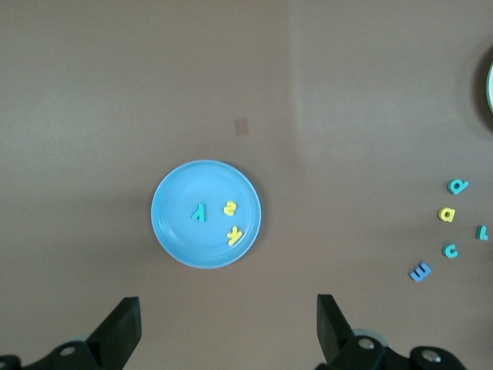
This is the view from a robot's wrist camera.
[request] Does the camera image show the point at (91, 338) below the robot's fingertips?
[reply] yes
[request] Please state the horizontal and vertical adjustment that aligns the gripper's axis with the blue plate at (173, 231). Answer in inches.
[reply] left: 5.1, down: 2.1
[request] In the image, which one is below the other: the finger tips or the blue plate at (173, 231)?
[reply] the finger tips
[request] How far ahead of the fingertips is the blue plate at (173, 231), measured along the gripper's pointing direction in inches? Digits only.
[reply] 15.3
